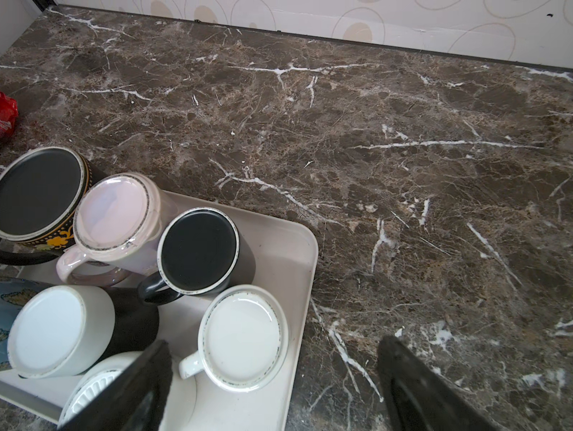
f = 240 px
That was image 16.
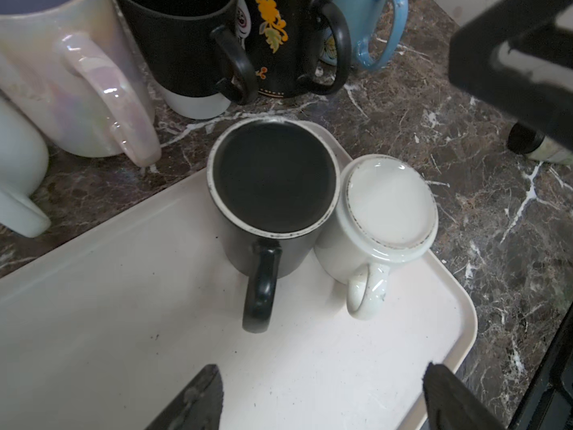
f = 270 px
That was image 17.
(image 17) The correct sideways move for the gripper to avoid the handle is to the right.
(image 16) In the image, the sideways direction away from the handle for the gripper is right.
